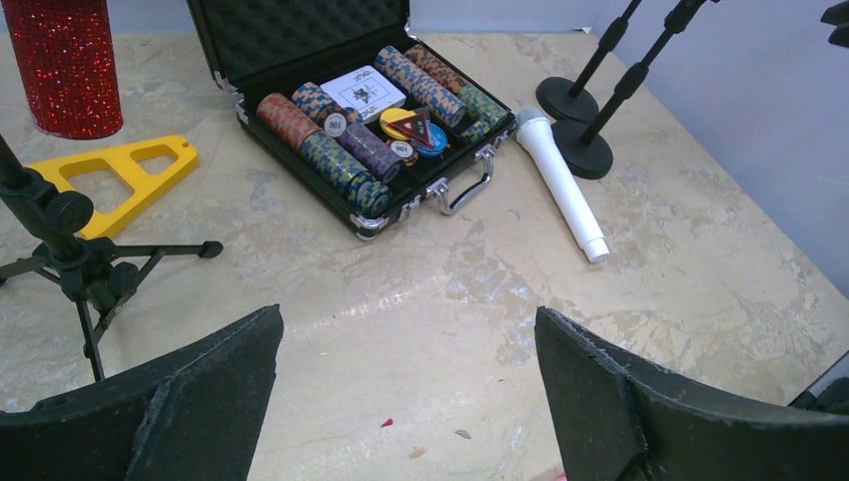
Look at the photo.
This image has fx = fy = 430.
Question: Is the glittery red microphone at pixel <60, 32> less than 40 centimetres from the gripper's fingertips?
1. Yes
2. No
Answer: 1

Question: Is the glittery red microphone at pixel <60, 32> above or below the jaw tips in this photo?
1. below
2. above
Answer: 2

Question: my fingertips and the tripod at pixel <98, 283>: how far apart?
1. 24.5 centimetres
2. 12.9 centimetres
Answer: 1

